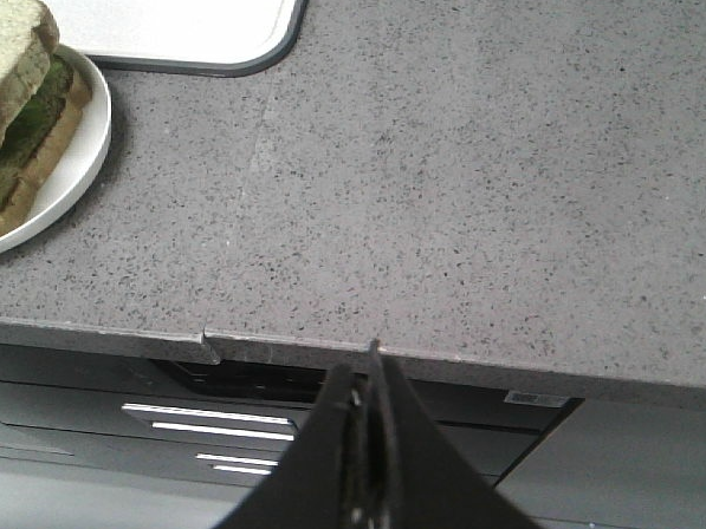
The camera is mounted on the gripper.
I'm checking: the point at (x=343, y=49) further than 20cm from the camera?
yes
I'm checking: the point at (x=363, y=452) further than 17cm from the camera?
no
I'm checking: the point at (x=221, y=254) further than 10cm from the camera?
yes
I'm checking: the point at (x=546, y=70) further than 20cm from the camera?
yes
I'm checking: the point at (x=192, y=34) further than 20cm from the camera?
yes
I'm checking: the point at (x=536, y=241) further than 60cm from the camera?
no
